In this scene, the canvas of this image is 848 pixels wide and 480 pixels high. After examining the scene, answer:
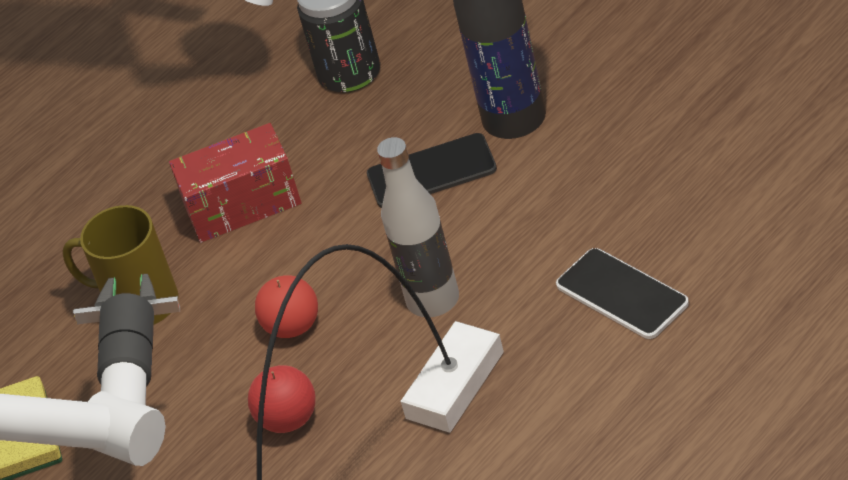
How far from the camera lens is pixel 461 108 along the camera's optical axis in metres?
3.142

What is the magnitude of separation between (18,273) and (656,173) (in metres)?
0.744

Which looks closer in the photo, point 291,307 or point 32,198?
point 291,307

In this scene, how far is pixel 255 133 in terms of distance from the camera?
3.066 meters

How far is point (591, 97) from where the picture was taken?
3.113m

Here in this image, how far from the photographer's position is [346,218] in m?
3.049

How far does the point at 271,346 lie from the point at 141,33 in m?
0.950

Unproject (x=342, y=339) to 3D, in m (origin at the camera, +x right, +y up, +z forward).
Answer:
(-0.089, -0.109, 2.919)

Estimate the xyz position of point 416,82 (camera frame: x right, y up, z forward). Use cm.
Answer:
(-0.9, 18.8, 318.9)

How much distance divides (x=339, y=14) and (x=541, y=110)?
262 millimetres

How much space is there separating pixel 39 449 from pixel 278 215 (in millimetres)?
413

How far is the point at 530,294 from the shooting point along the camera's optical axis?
2912 mm

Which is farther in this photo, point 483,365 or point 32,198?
point 32,198

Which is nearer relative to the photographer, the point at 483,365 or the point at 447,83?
the point at 483,365

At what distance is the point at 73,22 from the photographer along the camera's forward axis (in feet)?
11.127

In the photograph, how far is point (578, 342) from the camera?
2.850 metres

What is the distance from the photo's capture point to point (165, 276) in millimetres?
2971
